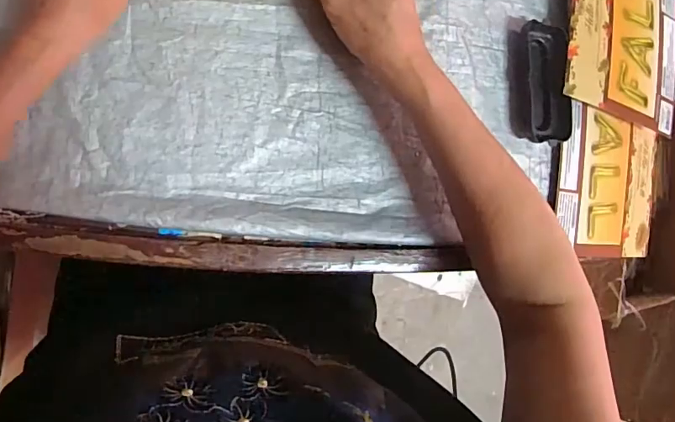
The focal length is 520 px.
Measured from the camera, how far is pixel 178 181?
1.211 ft

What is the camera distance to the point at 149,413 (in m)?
0.251

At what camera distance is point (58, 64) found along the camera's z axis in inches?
10.88

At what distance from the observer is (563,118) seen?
0.454m

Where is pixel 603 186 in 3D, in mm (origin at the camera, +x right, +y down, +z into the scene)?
(282, -13, 494)

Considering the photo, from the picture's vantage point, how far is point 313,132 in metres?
0.401

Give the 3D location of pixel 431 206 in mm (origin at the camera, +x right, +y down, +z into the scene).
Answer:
(80, -2, 438)

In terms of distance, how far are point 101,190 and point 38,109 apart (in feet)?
0.259

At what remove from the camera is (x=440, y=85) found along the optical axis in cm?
35.1

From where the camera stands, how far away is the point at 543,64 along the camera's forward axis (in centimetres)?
46.3

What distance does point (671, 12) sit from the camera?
473 millimetres

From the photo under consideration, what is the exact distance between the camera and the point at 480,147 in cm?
35.2

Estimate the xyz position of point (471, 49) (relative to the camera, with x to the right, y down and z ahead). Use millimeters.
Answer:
(124, -137, 439)
